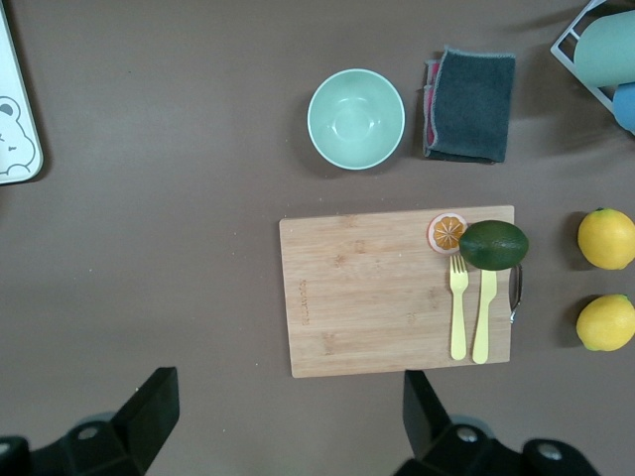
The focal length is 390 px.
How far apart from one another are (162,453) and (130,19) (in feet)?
2.091

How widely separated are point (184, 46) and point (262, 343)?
42.9cm

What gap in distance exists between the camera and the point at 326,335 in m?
0.564

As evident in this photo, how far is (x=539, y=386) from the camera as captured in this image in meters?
0.596

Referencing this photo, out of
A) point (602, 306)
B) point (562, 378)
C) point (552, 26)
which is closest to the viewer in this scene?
point (552, 26)

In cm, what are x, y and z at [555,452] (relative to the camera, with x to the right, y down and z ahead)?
(5.8, 5.3, 9.4)

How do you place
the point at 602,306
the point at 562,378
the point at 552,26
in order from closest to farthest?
the point at 552,26 → the point at 602,306 → the point at 562,378

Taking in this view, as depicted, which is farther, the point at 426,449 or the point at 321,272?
the point at 321,272

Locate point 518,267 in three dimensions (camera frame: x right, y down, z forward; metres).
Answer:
(0.292, 0.041, 0.562)

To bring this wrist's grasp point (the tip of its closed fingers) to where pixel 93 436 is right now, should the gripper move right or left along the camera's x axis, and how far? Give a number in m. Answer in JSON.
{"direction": "left", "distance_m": 0.051}

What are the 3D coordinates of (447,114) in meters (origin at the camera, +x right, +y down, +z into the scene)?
(0.167, -0.164, 0.499)

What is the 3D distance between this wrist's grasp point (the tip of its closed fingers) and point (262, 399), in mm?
473

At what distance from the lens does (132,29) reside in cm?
49.9

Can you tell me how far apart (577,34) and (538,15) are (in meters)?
0.058

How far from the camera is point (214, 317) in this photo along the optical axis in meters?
0.568

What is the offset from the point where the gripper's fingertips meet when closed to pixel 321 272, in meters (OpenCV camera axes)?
(0.014, -0.014, 0.383)

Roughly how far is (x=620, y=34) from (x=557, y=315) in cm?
37.7

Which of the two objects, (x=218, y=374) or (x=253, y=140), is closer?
(x=253, y=140)

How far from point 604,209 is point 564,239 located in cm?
6.3

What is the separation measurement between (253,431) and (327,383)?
0.143 meters

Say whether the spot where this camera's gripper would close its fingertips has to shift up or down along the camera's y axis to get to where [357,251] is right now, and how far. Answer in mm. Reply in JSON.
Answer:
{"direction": "up", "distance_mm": 43}

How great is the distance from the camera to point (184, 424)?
596 millimetres

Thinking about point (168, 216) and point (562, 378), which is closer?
point (168, 216)

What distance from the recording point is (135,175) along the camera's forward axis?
53.0cm

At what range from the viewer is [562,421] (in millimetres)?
607

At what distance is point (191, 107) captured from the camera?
20.35 inches

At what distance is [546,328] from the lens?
580 mm
